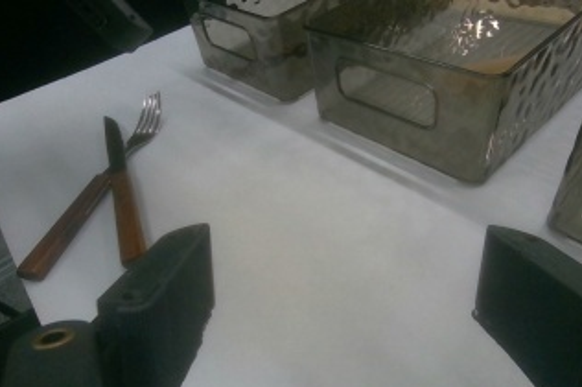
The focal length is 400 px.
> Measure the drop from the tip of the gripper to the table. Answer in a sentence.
The drop is 9.7cm.
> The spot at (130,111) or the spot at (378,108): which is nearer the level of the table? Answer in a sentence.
It's the spot at (130,111).
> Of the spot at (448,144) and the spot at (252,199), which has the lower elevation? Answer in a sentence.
The spot at (252,199) is lower.
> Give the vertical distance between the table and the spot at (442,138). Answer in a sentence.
It's 2.9cm up.
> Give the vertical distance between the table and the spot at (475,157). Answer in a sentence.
Its height is 2.4cm.
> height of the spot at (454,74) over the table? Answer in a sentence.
Its height is 7.3cm.
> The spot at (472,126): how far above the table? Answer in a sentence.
It's 4.4cm up.
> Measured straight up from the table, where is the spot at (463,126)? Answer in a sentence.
It's 4.2cm up.
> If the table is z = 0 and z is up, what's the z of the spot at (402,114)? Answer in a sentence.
Its height is 3.5cm.
